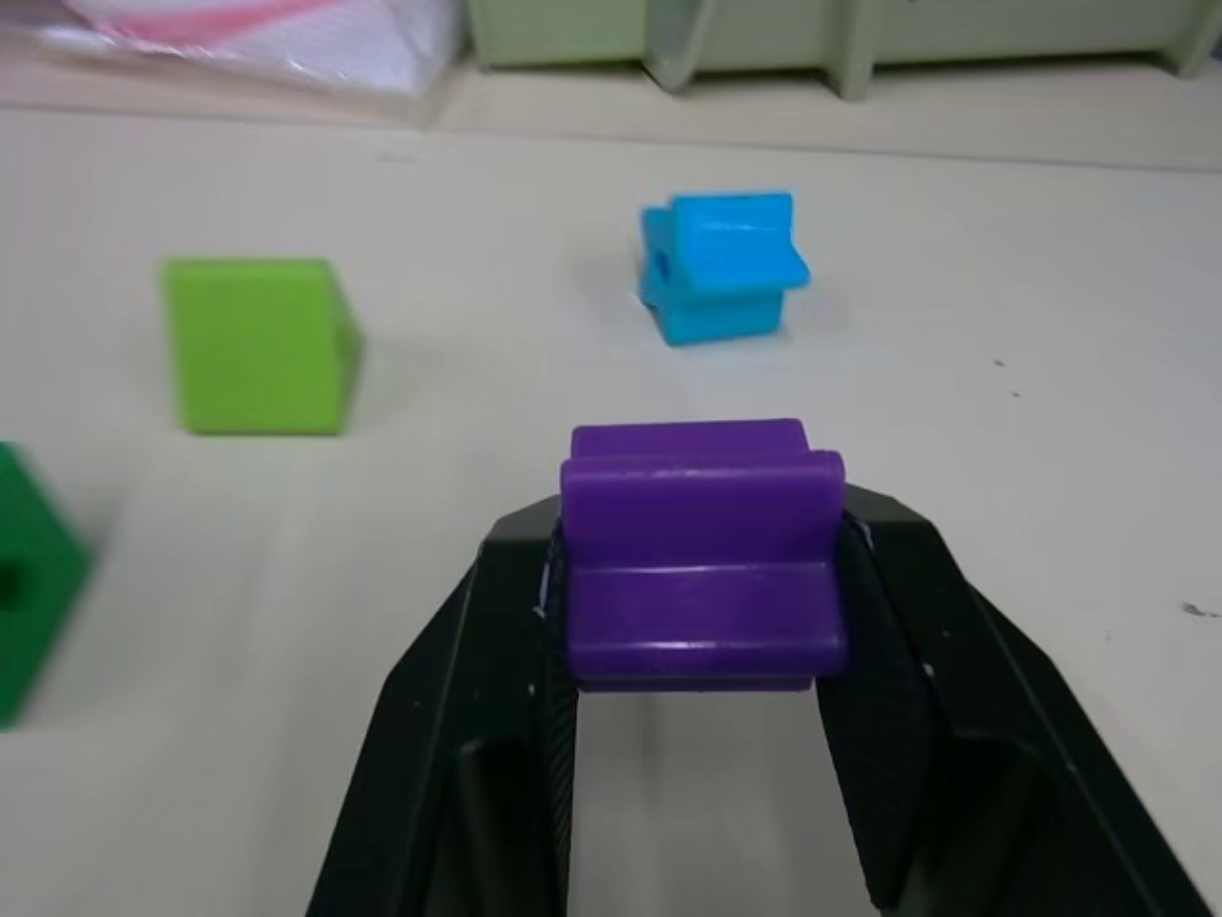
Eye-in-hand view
If a scanner read this picture from top to bottom, which of the bright blue plastic block @ <722, 262> or the outermost purple block @ <697, 524> would get scanned first? Return JSON.
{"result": "the bright blue plastic block"}
If someone wrongly assumed the outermost purple block @ <697, 524> and the bright blue plastic block @ <722, 262> were equally far from the camera, would they underestimate or overestimate how big the bright blue plastic block @ <722, 262> is compared with the outermost purple block @ <697, 524>? Return JSON.
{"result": "underestimate"}
Suppose you list the objects from nearest to farthest relative to the camera. Is the outermost purple block @ <697, 524> listed later than the bright blue plastic block @ <722, 262>? Return JSON.
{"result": "no"}
